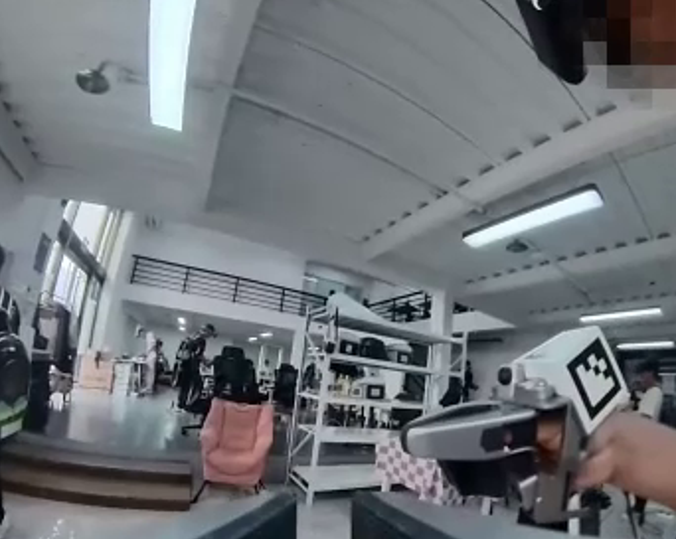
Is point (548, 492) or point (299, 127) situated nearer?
point (548, 492)

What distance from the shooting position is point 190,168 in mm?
2540

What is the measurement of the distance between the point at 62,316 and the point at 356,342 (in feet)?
12.535

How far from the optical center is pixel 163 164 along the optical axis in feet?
8.124

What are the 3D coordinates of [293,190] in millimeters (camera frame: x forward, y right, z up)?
(2814, -407, 748)

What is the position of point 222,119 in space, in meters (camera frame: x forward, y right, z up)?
(1.827, -0.720, 0.998)

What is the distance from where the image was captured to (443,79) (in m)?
1.616

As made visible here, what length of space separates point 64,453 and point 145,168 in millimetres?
2661

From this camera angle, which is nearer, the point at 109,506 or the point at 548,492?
the point at 548,492

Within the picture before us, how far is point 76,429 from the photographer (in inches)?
82.71

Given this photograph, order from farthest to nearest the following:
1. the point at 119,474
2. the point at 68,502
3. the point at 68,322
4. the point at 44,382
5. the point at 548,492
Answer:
the point at 68,322
the point at 44,382
the point at 119,474
the point at 68,502
the point at 548,492

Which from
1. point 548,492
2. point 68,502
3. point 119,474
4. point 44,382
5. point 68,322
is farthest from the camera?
point 68,322

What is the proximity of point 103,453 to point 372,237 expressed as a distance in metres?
3.537

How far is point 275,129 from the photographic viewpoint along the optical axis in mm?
2132

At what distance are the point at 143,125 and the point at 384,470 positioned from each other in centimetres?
333.3

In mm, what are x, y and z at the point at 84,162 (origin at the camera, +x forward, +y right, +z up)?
(2330, -2372, 1159)

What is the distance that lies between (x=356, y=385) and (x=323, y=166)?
2.060 metres

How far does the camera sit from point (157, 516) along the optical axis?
1.425 m

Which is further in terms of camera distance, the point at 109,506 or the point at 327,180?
the point at 327,180

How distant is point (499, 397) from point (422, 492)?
1998 millimetres

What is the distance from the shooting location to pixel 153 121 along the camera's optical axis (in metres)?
1.579

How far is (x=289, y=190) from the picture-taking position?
2.818 metres

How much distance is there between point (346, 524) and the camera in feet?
6.099
